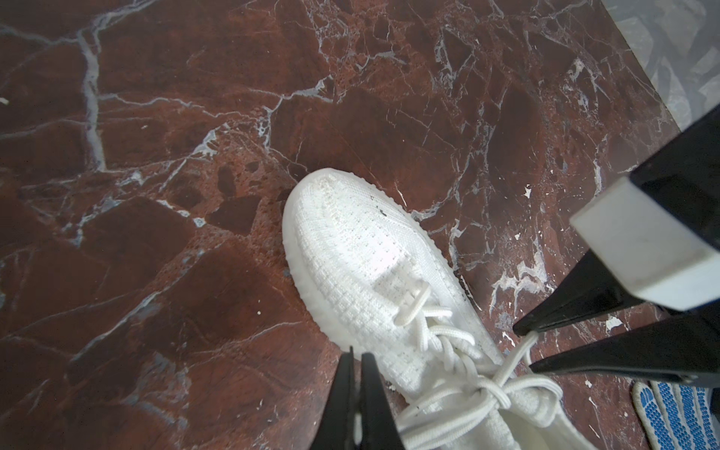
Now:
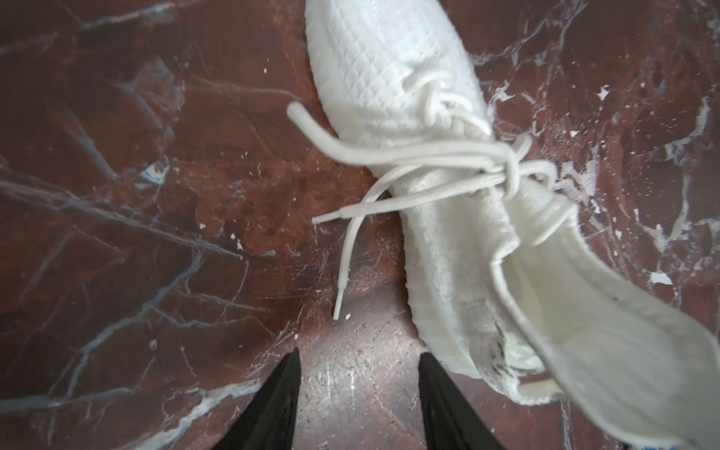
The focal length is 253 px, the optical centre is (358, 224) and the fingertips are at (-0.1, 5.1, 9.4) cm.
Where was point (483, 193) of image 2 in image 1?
[486, 418]
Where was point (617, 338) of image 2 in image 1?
out of view
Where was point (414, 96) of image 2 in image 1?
[405, 328]
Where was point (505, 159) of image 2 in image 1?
[497, 392]
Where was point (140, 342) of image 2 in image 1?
out of view
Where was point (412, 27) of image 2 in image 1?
[381, 242]
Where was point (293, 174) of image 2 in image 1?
[308, 399]
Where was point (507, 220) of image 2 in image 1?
[512, 437]
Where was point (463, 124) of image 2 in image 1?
[450, 340]
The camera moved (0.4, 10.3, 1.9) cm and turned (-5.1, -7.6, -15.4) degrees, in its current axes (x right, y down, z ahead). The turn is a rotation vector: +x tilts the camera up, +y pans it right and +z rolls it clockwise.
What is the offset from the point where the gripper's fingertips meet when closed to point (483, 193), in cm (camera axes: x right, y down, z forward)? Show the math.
Same point in image 1: (486, 418)
Lens distortion: small
Without the rotation = (486, 418) rotated by (5.1, 7.6, 15.4) degrees = (465, 426)
Shift in y = 426 - 193 = 233 px
Pixels from centre = 426 - 224 = 202 px
Depth = (focal length * move down - pixels from centre * move ahead) / shift = (253 * 10.3 - 202 * 1.9) / 233 = (2605.9 - 383.8) / 233 = 2222.1 / 233 = 9.5 cm
Right of the camera = (x - centre x) * depth / focal length = (483 - 358) * 9.5 / 253 = 4.7 cm
Down from the camera = (y - centre y) * depth / focal length = (193 - 224) * 9.5 / 253 = -1.2 cm
From the fingertips = (right, down, depth) - fingertips = (4.7, -1.2, 9.5) - (-0.1, 5.1, 9.4) = (4.8, -6.3, 0.1) cm
Between the fingers? no
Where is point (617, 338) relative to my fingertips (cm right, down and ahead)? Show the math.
Same point in image 1: out of view, so can't triangulate
Estimated depth ≈ 8.8 cm
Right of the camera ≈ 9.1 cm
Down from the camera ≈ 3.7 cm
From the fingertips = (right, down, depth) - fingertips = (9.1, 3.7, 8.8) - (-0.1, 5.1, 9.4) = (9.2, -1.4, -0.6) cm
Between the fingers? no
